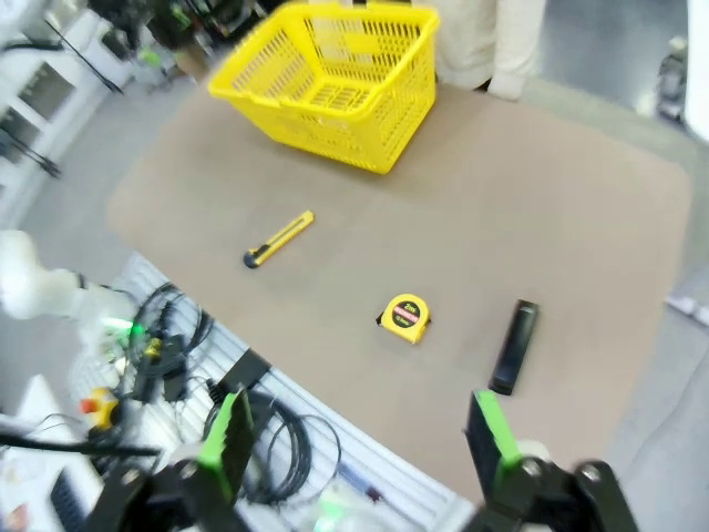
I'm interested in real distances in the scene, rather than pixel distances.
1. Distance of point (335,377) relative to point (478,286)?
approximately 23.8 cm
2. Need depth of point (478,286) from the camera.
approximately 54.3 cm
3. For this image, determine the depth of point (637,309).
approximately 45.3 cm
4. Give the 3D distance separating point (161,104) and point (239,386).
approximately 288.6 cm
